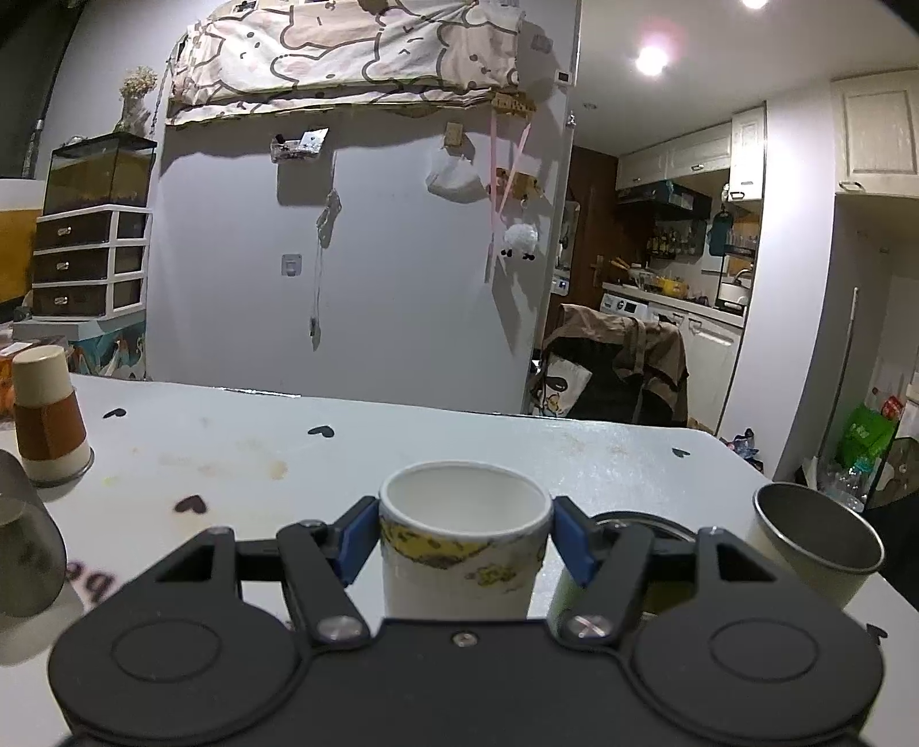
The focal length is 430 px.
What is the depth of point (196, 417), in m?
0.399
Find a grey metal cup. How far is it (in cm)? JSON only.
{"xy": [799, 527], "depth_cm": 17.0}
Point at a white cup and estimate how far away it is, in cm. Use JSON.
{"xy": [435, 546], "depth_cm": 11.6}
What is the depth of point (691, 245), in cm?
258.4
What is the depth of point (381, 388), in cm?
112.3
